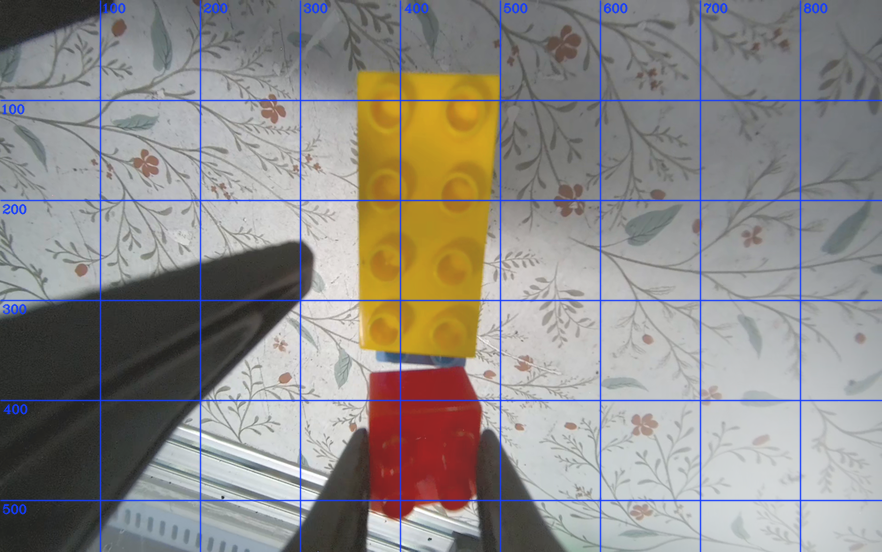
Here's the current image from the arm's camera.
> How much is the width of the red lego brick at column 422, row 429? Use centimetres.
3.0 cm wide.
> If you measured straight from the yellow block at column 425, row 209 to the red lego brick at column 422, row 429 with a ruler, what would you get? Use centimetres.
About 5.5 cm, straight-line.
